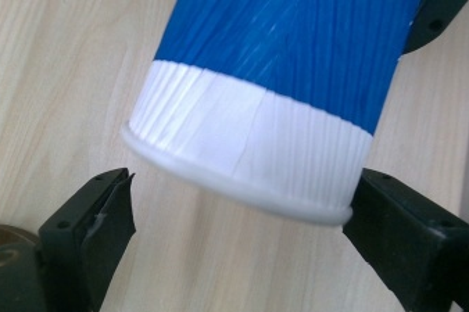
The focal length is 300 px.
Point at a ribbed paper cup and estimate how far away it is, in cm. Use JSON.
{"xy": [256, 117], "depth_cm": 6.3}
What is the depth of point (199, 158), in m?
0.065
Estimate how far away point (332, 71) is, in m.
0.064
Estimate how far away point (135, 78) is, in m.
0.195
